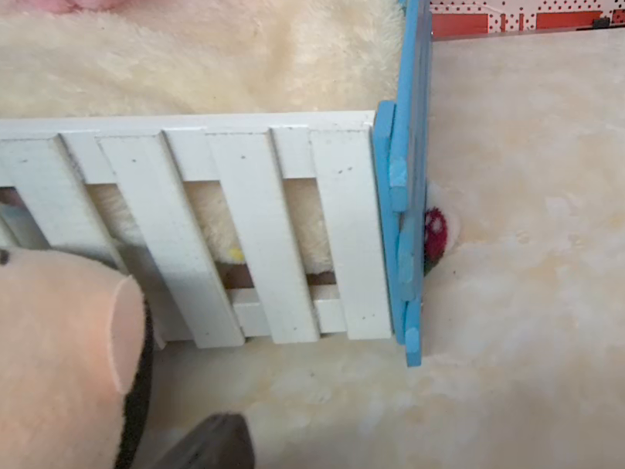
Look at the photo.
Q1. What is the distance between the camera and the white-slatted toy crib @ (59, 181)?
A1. about 19.7 cm

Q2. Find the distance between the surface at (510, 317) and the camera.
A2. about 24.2 cm

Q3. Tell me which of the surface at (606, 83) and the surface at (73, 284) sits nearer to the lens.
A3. the surface at (73, 284)

